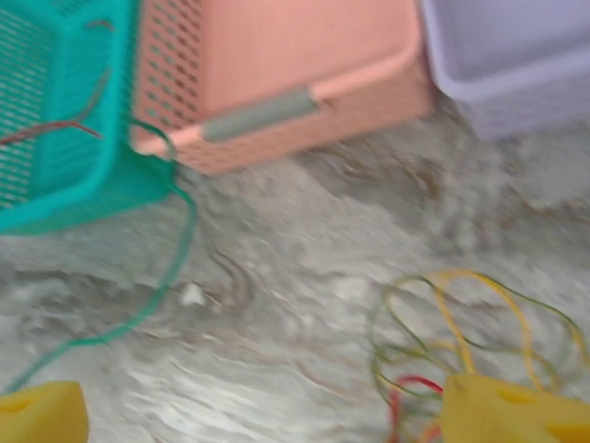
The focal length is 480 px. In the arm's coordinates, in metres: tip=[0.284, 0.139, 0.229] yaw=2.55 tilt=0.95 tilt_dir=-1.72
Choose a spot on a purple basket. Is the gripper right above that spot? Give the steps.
Purple basket: at (535, 9)
Where the gripper would land: (464, 404)
Error right in the picture ~ 0.085 m
Error up in the picture ~ 0.233 m
Picture right, in the arm's axes = (cos(yaw), sin(yaw)) = (cos(2.55), sin(2.55)) = (-0.830, 0.558)
Picture up, in the arm's axes = (-sin(yaw), cos(yaw)) = (-0.558, -0.830)
Move = error right * picture right + error up * picture up = 0.085 * (-0.830, 0.558) + 0.233 * (-0.558, -0.830) = (-0.201, -0.146) m
New position = tip + move = (0.284, 0.139) + (-0.201, -0.146) = (0.083, -0.007) m
Length of the move = sqrt((-0.201)**2 + (-0.146)**2) = 0.248 m
Lined up (within 0.02 m)? 0.248 >= 0.02, so no
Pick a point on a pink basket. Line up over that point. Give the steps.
Pink basket: at (282, 37)
Where the gripper would land: (464, 404)
Error right in the picture ~ -0.095 m
Error up in the picture ~ 0.297 m
Picture right, in the arm's axes = (cos(yaw), sin(yaw)) = (cos(2.55), sin(2.55)) = (-0.830, 0.558)
Picture up, in the arm's axes = (-sin(yaw), cos(yaw)) = (-0.558, -0.830)
Move = error right * picture right + error up * picture up = -0.095 * (-0.830, 0.558) + 0.297 * (-0.558, -0.830) = (-0.087, -0.300) m
New position = tip + move = (0.284, 0.139) + (-0.087, -0.300) = (0.197, -0.161) m
Length of the move = sqrt((-0.087)**2 + (-0.300)**2) = 0.312 m
Lined up before the move (within 0.02 m)? 0.312 >= 0.02, so no
